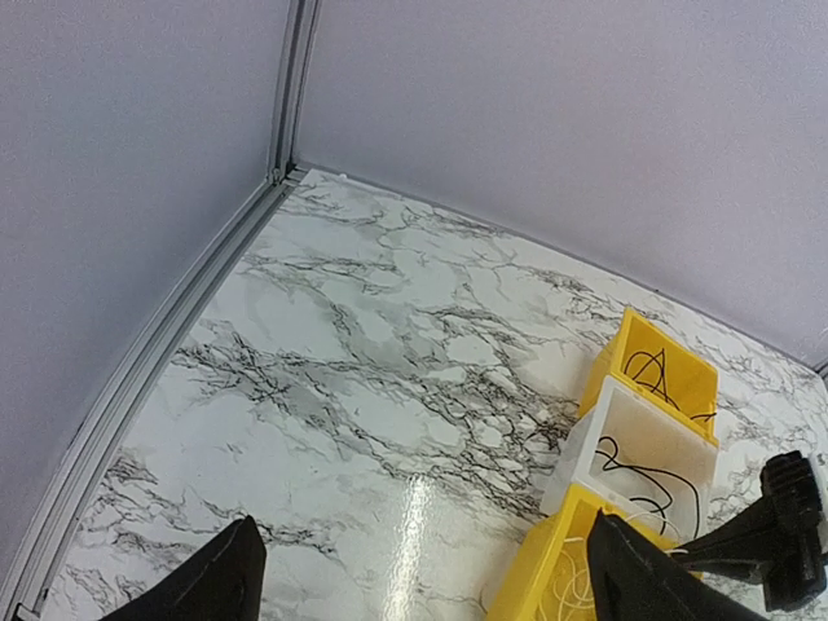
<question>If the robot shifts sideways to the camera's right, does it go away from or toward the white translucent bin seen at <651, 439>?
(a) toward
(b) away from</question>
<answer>(a) toward</answer>
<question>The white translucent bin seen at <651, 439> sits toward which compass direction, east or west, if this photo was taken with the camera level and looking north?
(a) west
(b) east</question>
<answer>(b) east</answer>
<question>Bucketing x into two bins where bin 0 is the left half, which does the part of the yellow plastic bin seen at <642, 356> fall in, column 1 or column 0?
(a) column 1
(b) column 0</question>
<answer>(a) column 1</answer>
